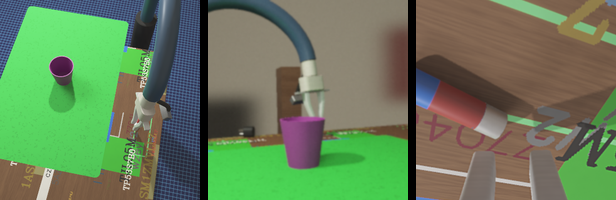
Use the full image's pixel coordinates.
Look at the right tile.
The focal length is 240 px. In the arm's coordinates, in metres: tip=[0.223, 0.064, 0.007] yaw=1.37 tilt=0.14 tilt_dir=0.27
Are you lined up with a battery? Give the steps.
Battery: at (450, 102)
Going straight down, the gripper lands at: (508, 128)
Gap right in the image ~ -0.026 m
Gap up in the image ~ 0.027 m
Image right, in the arm's axes = (cos(yaw), sin(yaw)) = (cos(1.37), sin(1.37)) = (0.199, 0.980)
Image up, in the arm's axes = (-sin(yaw), cos(yaw)) = (-0.980, 0.199)
Move = gap right * image right + gap up * image up = -0.026 * (0.199, 0.980) + 0.027 * (-0.980, 0.199) = (-0.032, -0.020) m
Target = tip + move = (0.223, 0.064) + (-0.032, -0.020) = (0.191, 0.044) m
Length of the move = sqrt((-0.032)**2 + (-0.020)**2) = 0.038 m
Lined up (within 0.02 m)? 0.038 >= 0.02, so no
